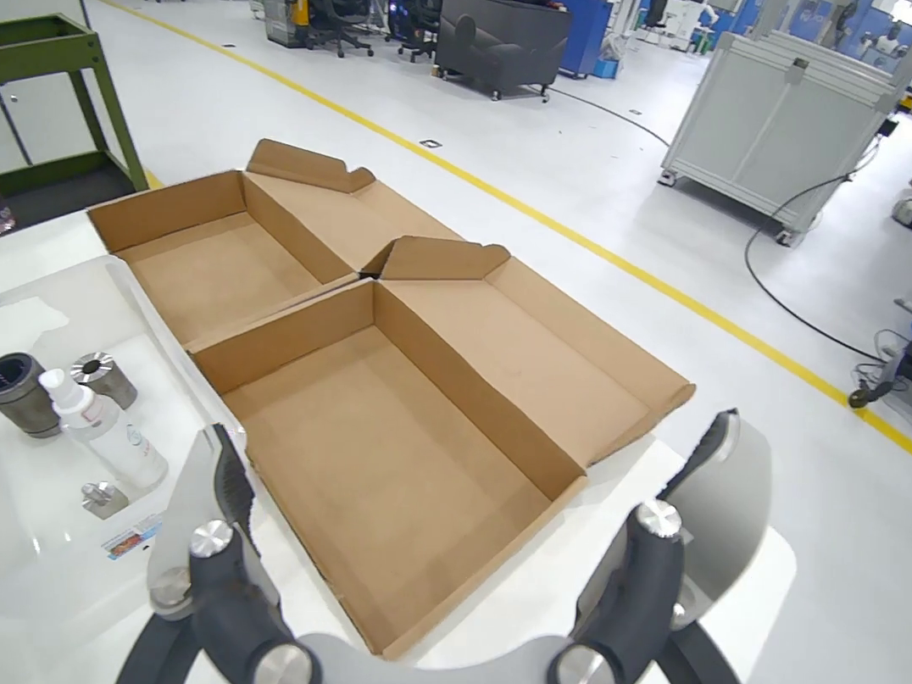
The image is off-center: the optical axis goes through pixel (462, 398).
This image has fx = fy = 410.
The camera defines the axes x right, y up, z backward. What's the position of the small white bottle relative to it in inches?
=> -10.5, -0.5, -11.4
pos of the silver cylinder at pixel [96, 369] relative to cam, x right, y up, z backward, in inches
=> -13.9, 1.2, -15.3
